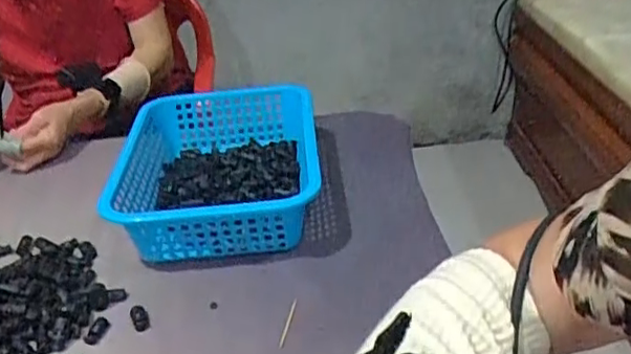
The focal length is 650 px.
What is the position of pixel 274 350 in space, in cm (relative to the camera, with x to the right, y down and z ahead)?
(-3.6, 14.9, 55.4)

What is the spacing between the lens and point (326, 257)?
0.690 meters

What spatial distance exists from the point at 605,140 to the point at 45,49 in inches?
59.42

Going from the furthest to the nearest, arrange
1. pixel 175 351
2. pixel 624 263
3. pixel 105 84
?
1. pixel 105 84
2. pixel 175 351
3. pixel 624 263

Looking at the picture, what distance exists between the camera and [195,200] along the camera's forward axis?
2.422 feet

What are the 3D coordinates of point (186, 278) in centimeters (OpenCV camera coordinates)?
(-13.3, 10.4, 66.3)

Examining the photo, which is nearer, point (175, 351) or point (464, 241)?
point (175, 351)

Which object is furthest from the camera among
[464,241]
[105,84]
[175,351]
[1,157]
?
[464,241]

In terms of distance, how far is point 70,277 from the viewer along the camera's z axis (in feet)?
2.116

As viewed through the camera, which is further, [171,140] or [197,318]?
[171,140]

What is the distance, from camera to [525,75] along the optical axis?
1697 millimetres

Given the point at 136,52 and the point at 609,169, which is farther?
the point at 609,169

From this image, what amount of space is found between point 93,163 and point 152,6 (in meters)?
0.312

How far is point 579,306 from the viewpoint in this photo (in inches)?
10.74

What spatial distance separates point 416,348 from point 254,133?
2.130 ft

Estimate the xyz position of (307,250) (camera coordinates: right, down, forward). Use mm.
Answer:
(-8, 78, 684)

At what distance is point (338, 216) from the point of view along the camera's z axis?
0.728m

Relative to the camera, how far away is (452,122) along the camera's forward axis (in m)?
1.904

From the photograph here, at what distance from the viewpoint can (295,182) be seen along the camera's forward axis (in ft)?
2.392

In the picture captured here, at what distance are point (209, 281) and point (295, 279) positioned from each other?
87mm

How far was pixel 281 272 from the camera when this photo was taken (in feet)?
2.123

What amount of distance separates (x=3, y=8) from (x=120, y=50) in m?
0.195

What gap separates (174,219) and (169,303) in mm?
81
